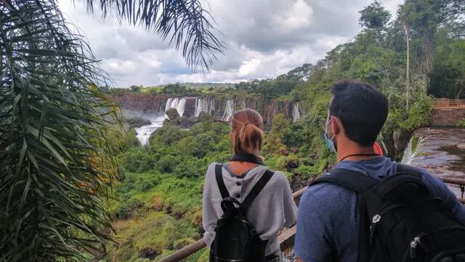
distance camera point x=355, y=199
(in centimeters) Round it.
Estimated at 138 centimeters.

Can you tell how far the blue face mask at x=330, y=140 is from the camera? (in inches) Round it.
The camera is 59 inches from the blue face mask at x=330, y=140.

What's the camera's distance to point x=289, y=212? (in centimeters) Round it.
Estimated at 172 centimeters.

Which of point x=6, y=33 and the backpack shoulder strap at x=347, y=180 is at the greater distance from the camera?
Farther: point x=6, y=33

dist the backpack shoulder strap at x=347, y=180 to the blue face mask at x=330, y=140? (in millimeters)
Somewhere around 160 millimeters.

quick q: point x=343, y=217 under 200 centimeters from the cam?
Yep.

